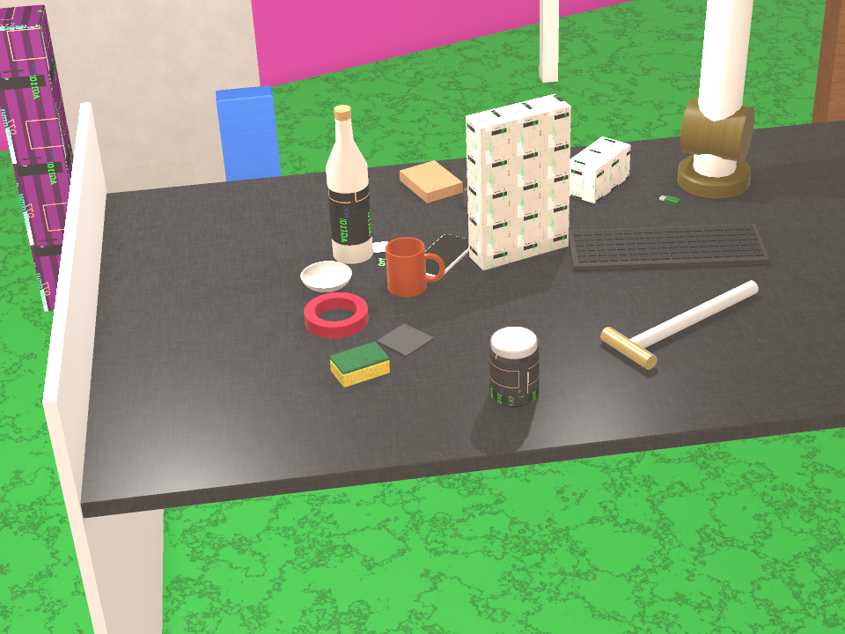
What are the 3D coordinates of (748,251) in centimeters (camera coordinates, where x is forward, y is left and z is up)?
(271.4, -60.0, 12.1)

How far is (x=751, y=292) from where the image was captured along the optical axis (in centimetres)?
260.2

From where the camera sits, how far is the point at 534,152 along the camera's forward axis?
8.668 feet

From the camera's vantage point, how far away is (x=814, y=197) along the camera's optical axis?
2.905 m

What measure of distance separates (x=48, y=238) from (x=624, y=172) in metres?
1.864

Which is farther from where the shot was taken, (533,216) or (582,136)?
(582,136)

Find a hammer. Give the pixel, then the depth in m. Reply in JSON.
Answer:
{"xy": [673, 326], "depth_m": 2.512}

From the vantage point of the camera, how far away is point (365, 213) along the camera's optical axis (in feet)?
8.930

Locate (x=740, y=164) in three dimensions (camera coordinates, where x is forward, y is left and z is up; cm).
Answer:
(295.8, -63.8, 30.6)

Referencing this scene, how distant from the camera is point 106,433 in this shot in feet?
7.738

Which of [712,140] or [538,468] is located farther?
[538,468]

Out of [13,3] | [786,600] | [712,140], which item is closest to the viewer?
[712,140]

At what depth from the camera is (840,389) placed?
93.72 inches

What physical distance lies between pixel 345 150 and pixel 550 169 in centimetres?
37.3

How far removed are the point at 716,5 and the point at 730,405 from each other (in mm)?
826

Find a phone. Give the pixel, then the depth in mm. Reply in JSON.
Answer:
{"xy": [446, 253], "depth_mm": 2767}

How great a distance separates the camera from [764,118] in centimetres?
513.2

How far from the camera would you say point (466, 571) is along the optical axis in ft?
10.851

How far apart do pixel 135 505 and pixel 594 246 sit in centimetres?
100.7
